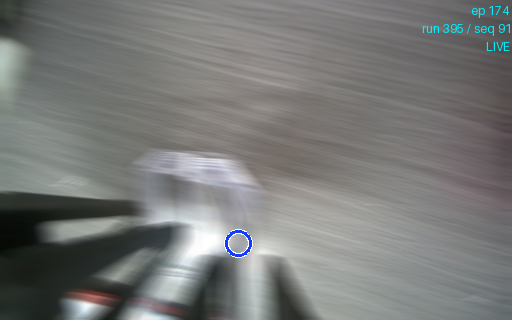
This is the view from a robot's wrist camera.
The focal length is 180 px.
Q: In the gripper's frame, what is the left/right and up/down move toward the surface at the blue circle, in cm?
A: Left by 0 centimeters; up by 1 centimeter.
